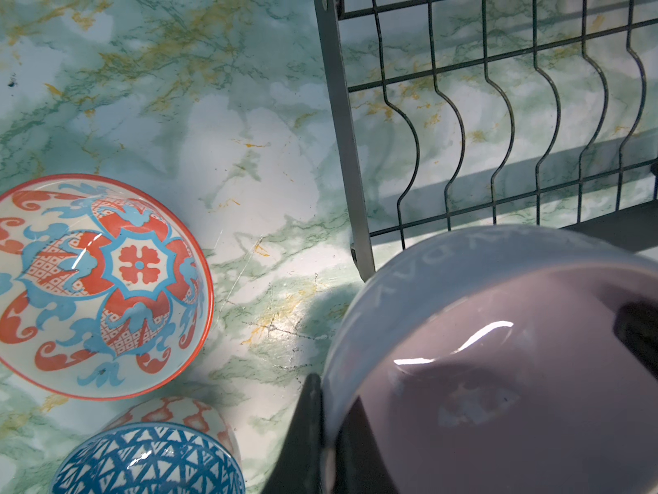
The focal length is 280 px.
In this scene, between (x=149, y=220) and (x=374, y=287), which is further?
(x=149, y=220)

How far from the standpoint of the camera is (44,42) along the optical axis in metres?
0.157

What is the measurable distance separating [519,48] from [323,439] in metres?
0.260

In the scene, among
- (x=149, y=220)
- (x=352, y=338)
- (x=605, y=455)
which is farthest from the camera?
(x=149, y=220)

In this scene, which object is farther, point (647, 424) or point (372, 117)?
point (372, 117)

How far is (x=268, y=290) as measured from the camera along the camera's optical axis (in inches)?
8.75

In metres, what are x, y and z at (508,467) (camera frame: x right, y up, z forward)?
(0.071, -0.082, 0.115)

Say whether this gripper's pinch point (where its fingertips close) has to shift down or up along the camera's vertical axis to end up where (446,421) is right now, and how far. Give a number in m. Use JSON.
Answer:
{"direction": "down", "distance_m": 0.024}

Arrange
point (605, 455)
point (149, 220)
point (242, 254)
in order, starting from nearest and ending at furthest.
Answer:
point (605, 455) → point (149, 220) → point (242, 254)

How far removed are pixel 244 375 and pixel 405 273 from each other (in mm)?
204

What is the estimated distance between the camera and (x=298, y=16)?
0.566 ft

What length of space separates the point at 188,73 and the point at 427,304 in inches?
7.69

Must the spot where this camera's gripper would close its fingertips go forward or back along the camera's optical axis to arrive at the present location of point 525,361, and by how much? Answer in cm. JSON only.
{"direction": "forward", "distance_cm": 2.2}

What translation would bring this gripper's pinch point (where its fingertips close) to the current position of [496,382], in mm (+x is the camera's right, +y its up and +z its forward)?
(74, -9, 26)

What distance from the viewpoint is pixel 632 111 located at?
0.732 feet

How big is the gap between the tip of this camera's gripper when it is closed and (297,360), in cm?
15.4

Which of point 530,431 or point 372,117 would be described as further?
point 372,117

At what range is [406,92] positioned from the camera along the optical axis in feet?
0.640

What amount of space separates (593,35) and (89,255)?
0.389 m

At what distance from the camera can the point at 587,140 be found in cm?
22.5

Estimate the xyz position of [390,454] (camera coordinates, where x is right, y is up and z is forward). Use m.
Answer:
(0.024, -0.075, 0.111)

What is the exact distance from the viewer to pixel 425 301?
0.070m

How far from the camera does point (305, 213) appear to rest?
20.9 cm

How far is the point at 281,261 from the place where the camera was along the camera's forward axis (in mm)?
217

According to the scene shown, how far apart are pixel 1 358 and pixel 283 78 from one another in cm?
22.3

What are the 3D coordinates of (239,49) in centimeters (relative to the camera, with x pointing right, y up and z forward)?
(-5.8, 12.0, 17.3)

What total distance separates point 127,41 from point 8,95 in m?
0.080
